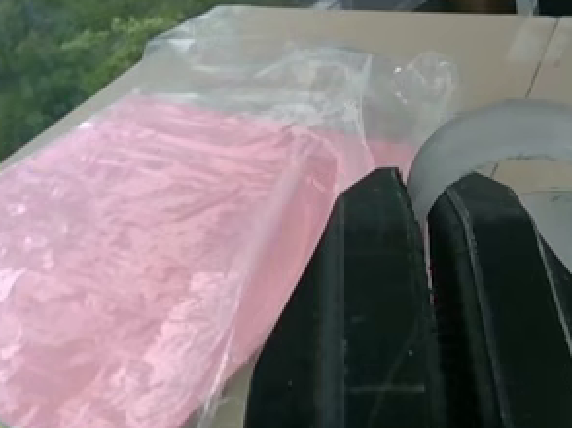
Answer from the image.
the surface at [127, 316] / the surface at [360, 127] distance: 18.5 centimeters.
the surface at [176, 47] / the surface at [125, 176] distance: 12.9 centimeters.
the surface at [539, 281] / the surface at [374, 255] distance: 1.5 centimeters.
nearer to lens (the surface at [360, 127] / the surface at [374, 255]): The surface at [374, 255].
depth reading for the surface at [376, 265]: 7.2 centimeters.
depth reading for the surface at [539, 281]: 7.0 centimeters.
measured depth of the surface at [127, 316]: 40.8 centimeters.
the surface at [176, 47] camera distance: 59.1 centimeters.
